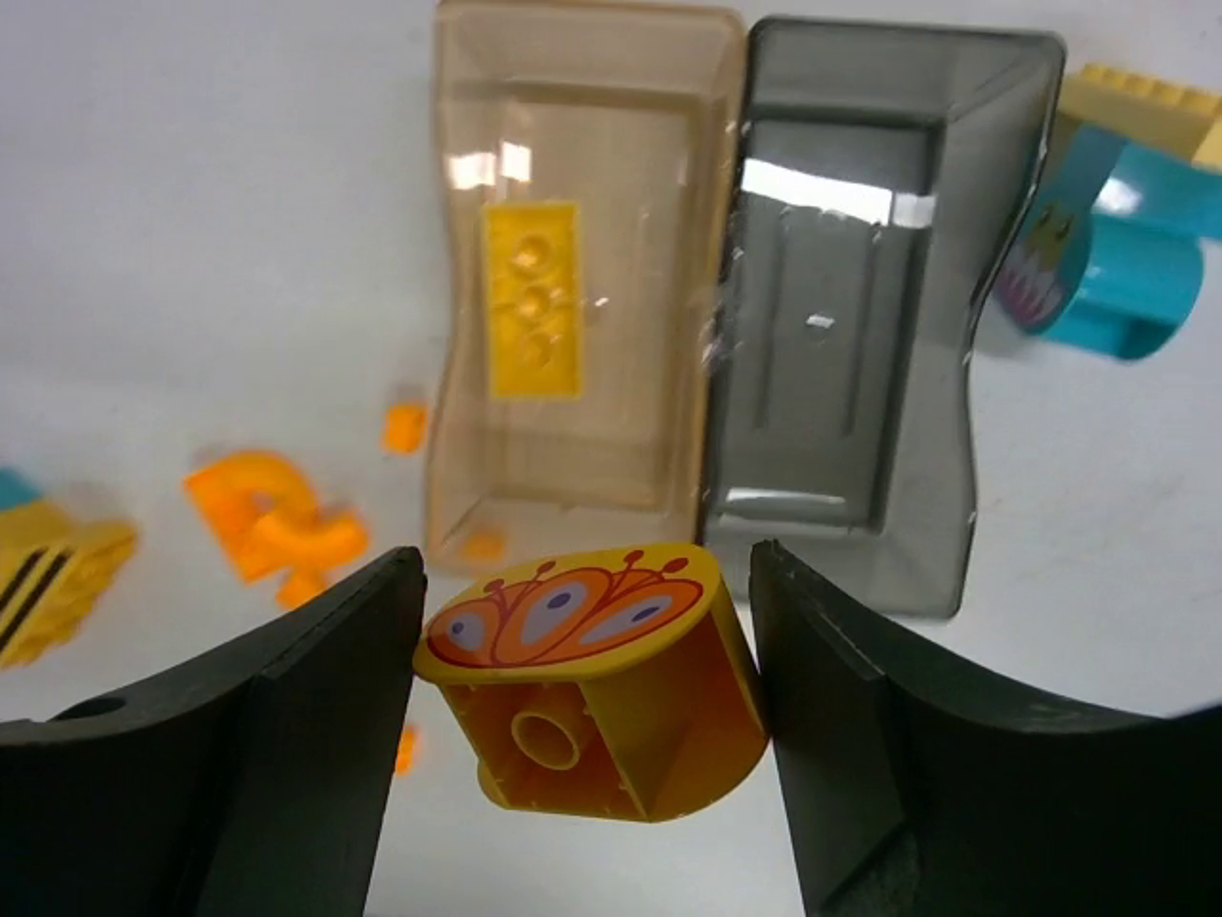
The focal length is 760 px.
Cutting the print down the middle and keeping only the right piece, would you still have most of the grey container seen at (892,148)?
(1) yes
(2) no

1

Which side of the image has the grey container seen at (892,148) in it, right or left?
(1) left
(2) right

2

